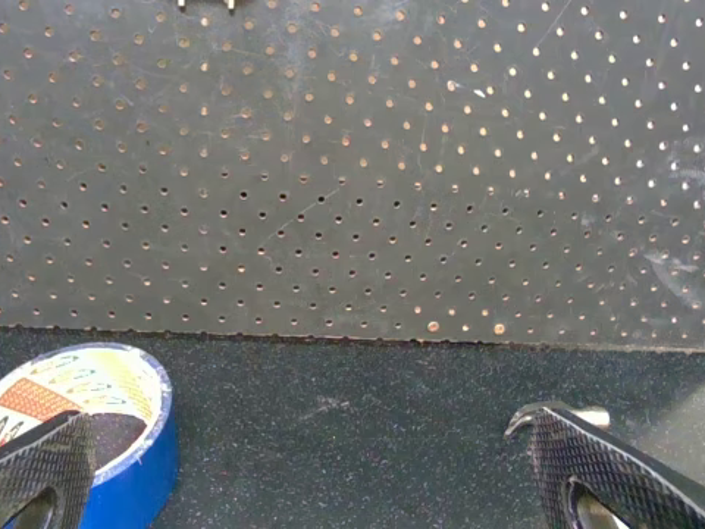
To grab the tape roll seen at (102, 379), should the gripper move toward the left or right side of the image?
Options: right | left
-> left
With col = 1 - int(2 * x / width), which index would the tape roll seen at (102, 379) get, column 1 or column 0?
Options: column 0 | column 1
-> column 1
